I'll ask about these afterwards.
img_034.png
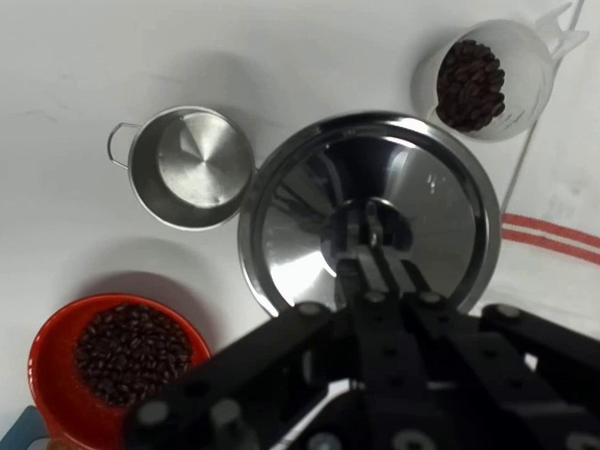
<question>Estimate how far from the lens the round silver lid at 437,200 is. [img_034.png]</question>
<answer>18 centimeters.</answer>
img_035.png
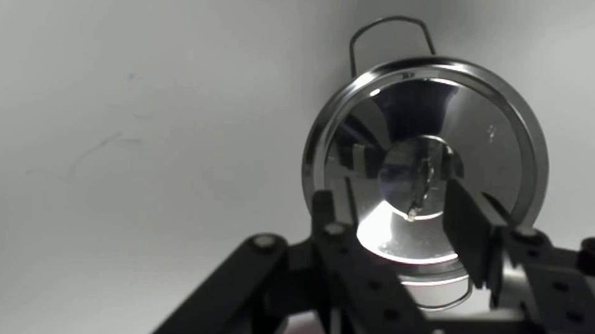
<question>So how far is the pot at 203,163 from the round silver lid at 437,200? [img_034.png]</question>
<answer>24 centimeters.</answer>
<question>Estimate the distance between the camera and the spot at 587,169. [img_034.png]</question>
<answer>43 centimeters.</answer>
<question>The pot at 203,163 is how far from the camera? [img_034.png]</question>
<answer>37 centimeters.</answer>
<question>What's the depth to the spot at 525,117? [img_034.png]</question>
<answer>34 centimeters.</answer>
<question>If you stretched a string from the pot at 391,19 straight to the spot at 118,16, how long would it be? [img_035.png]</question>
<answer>15 centimeters.</answer>
